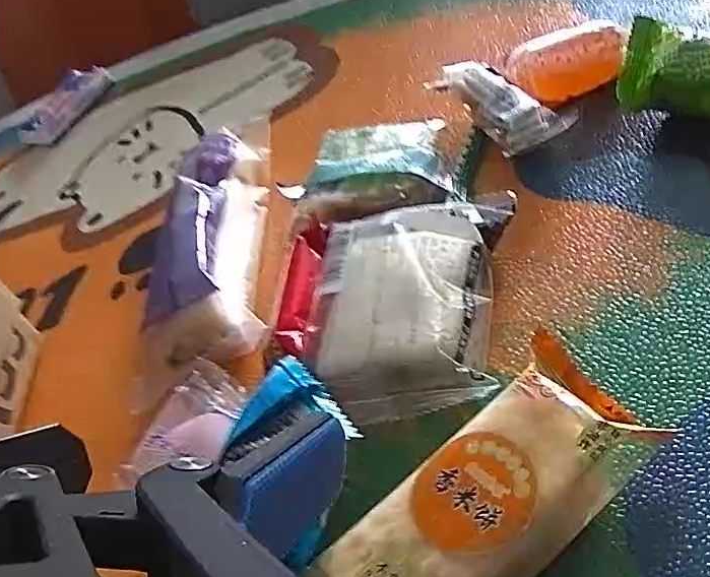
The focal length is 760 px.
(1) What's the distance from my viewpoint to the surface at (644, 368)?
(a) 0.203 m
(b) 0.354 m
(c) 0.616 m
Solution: (a)
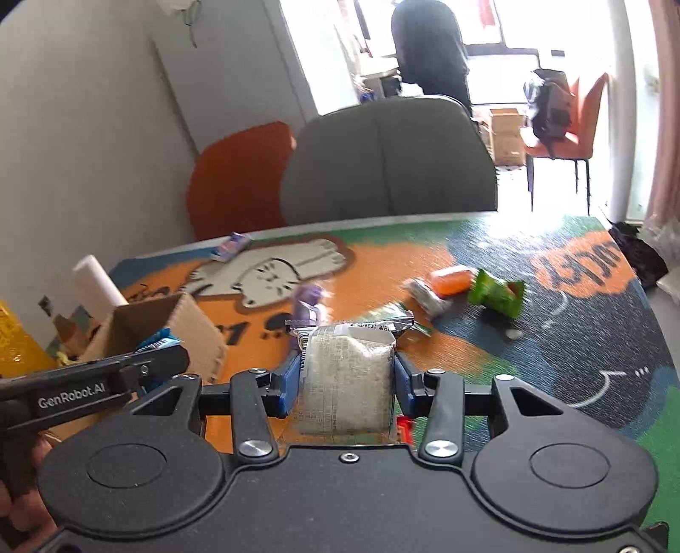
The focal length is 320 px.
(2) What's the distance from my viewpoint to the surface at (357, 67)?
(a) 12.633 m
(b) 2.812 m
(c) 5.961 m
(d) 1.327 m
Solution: (d)
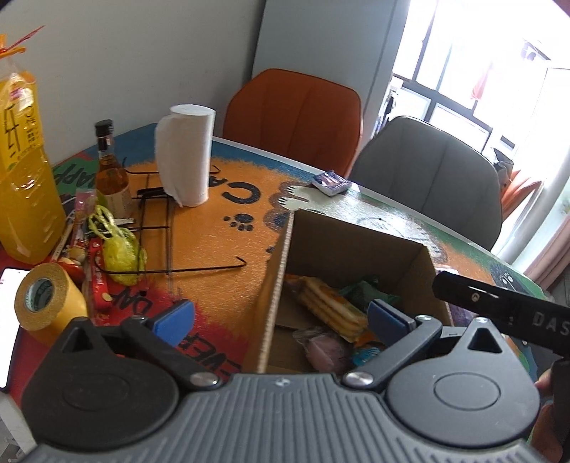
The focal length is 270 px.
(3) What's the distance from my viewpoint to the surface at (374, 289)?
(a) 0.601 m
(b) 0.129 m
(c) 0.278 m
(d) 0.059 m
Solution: (c)
